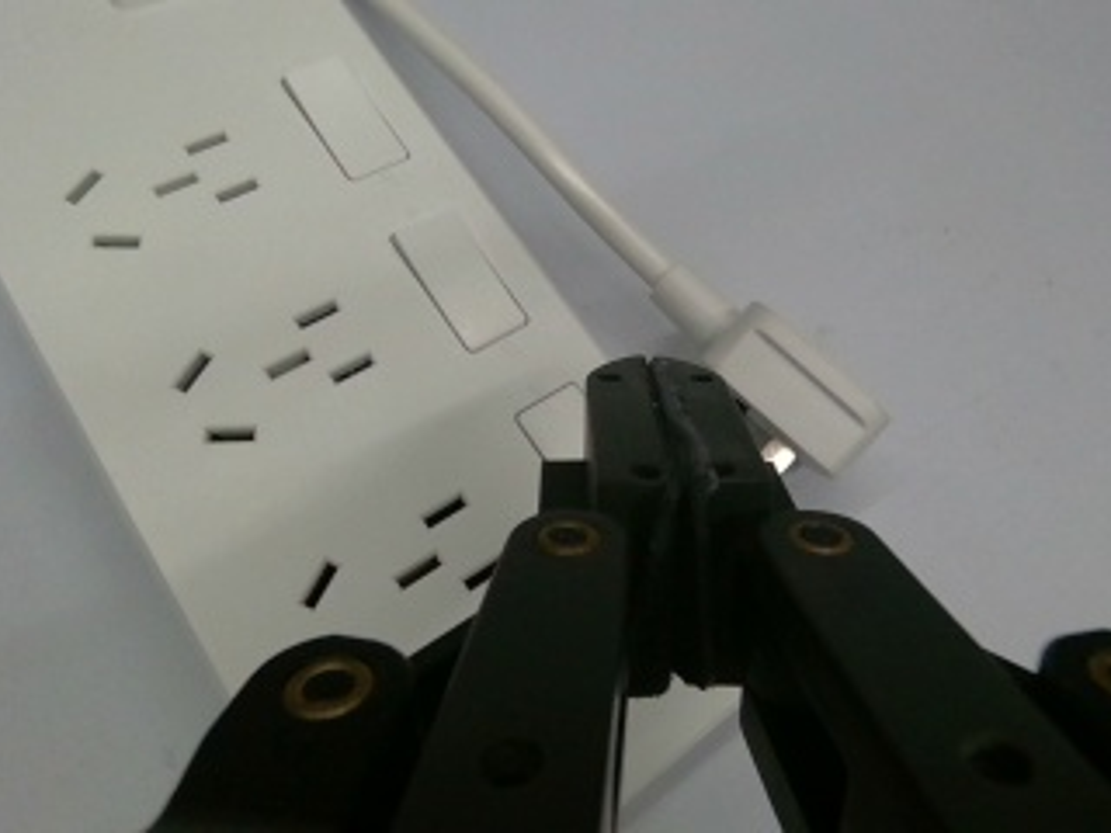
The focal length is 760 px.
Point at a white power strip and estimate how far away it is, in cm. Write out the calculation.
Location: (234, 293)
Edges: (55, 375), (450, 156)
Span in pixels = sqrt((450 - 55)**2 + (375 - 156)**2) = 452 px
True span ~ 8.3 cm
Depth = focal length * true span / span in pixels = 760 * 8.3 / 452 = 14.0 cm
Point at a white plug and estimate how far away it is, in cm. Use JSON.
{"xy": [800, 386], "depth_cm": 14.1}
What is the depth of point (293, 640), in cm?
11.8
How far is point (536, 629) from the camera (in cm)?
6.2
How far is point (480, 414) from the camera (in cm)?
13.7
